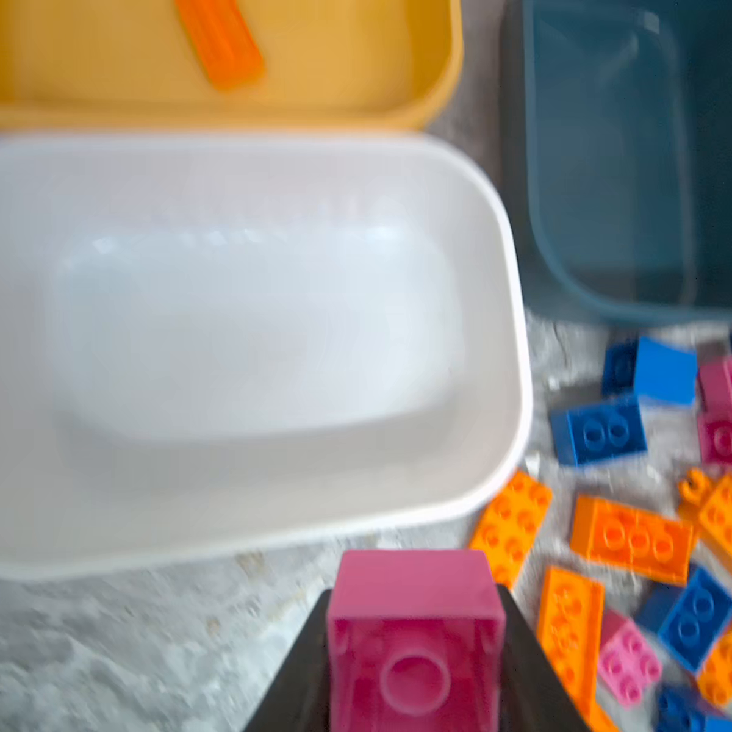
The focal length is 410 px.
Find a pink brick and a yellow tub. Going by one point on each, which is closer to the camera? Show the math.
Pink brick: pixel (413, 613), depth ≈ 7.4 cm
Yellow tub: pixel (19, 64), depth ≈ 22.3 cm
Depths: 7.4 < 22.3
Closer: pink brick
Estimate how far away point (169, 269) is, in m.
0.228
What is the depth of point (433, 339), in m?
0.248
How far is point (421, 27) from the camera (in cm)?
24.2
